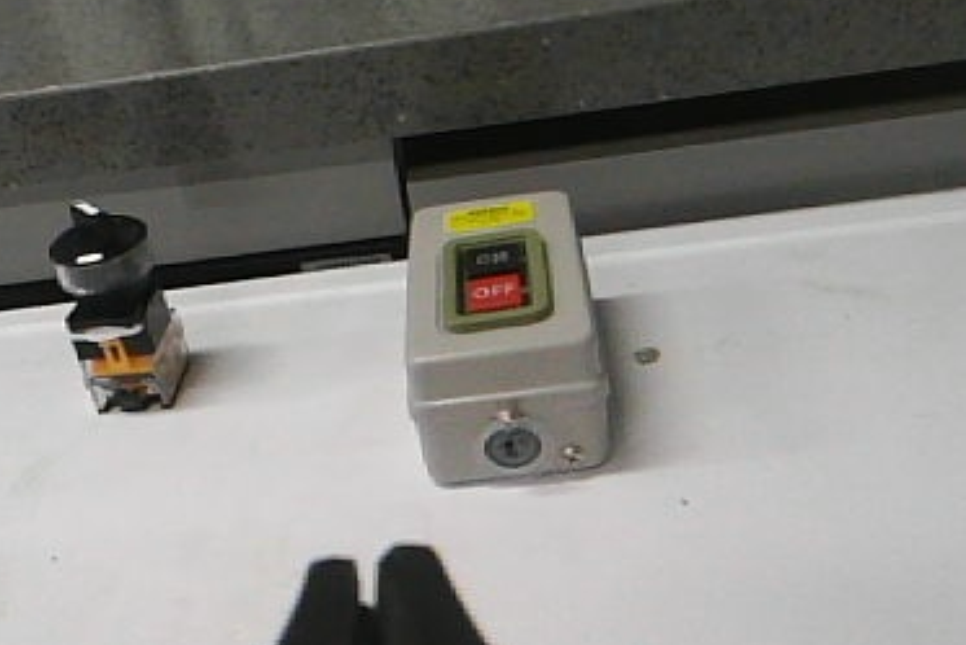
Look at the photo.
**Question:** What would you say the width of the grey switch box is?
**Answer:** 2.2 inches.

**Question:** Estimate depth: the grey switch box.
**Answer:** 14.6 inches.

